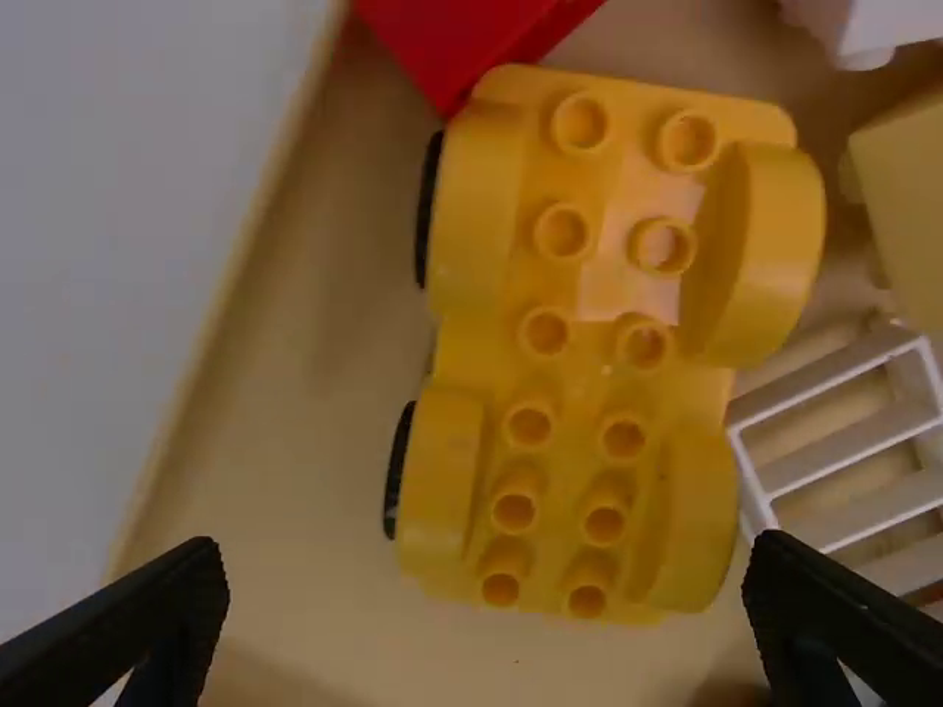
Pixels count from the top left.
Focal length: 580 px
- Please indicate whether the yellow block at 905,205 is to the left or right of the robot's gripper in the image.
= right
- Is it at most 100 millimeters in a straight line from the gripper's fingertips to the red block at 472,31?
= Yep
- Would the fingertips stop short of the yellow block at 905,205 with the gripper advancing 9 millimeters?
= Yep
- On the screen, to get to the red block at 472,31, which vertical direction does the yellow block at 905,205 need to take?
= up
